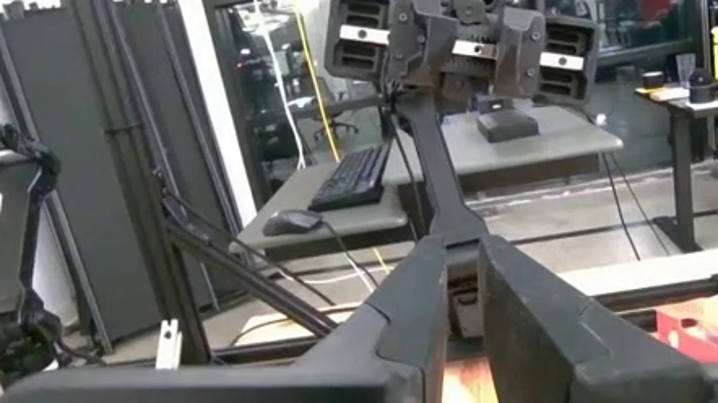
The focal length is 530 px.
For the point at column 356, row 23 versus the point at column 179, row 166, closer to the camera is the point at column 356, row 23.
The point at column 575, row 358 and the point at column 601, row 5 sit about 3.85 meters from each other.
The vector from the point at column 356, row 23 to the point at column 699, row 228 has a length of 2.92 meters.
